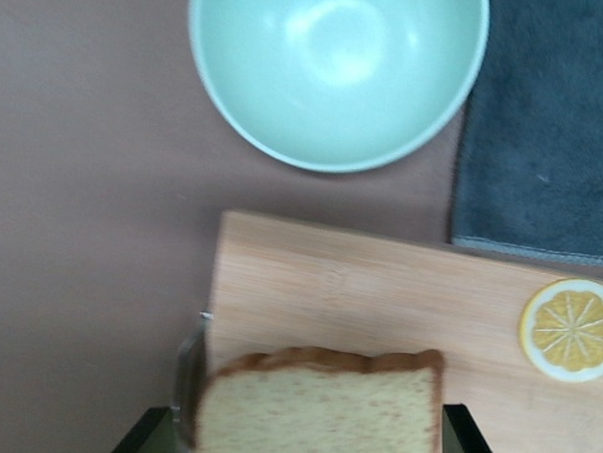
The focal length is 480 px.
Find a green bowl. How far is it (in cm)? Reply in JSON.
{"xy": [339, 49], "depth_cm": 25.2}
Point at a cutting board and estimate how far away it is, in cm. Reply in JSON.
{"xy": [295, 282], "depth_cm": 27.7}
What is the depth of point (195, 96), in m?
0.28
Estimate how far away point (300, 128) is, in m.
0.24
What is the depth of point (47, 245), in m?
0.30
